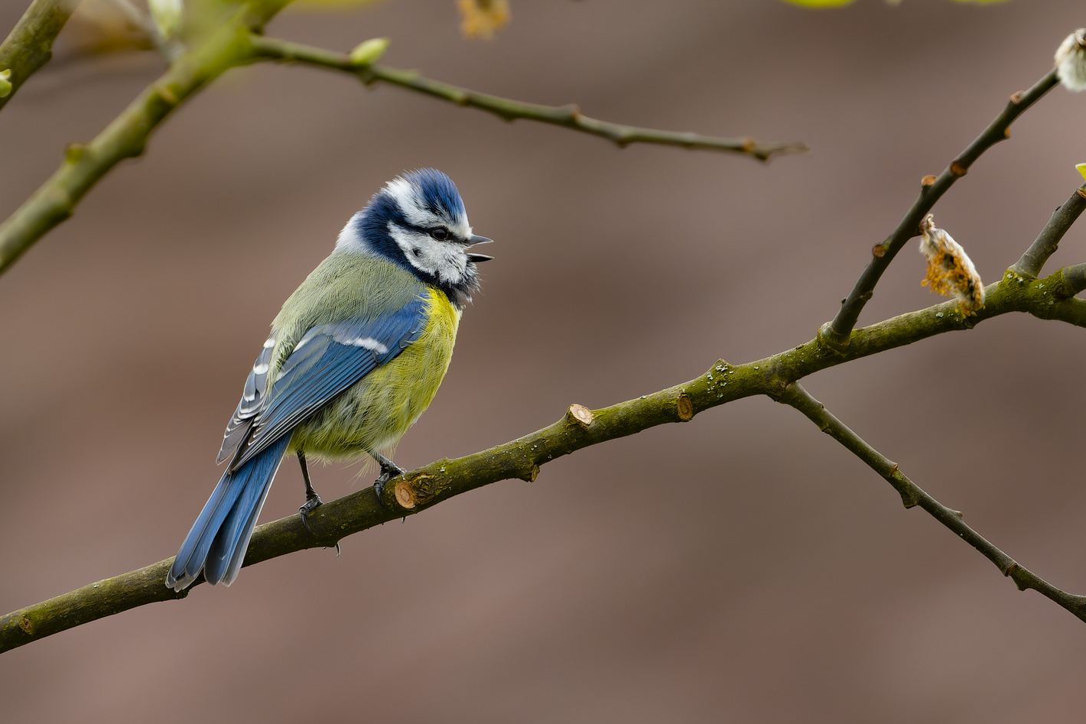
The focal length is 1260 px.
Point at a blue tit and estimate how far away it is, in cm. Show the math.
Location: (345, 362)
Edges: (179, 589), (456, 188)
Span in pixels = √((456 − 179)² + (589 − 188)²) = 487 px
Actual span ≈ 10.0 cm
Depth = focal length × actual span / span in pixels = 1260 × 10.0 / 487 = 25.9 cm
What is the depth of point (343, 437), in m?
0.254
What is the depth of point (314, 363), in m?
0.251
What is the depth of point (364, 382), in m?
0.255
